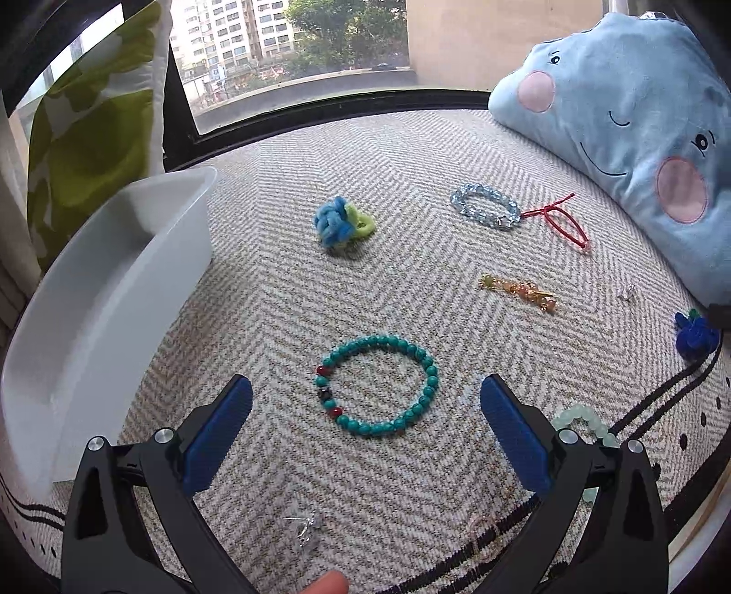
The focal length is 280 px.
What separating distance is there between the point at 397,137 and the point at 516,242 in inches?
9.31

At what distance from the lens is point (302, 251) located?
0.213 meters

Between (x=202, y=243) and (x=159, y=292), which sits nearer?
(x=159, y=292)

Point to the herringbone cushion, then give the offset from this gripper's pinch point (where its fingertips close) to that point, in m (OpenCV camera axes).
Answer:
(283,283), offset (-0.057, -0.045, 0.064)

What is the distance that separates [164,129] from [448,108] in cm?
53.9

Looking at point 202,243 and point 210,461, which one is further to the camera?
point 202,243

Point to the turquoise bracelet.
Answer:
[376, 386]

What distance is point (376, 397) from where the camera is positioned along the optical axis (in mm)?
141

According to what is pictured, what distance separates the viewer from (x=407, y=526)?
9.8 centimetres

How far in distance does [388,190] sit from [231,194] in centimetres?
18.1

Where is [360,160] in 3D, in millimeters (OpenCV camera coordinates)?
(-5, -160, 301)

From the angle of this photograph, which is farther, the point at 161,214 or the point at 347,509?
the point at 161,214

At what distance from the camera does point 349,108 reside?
424 mm

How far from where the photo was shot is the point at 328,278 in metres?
0.194

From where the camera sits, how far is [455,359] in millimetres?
150

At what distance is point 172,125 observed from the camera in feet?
1.144

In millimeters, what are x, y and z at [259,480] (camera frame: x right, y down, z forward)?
(-55, 95, 116)

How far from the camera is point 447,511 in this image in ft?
0.333

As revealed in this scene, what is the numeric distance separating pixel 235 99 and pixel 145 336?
465 mm
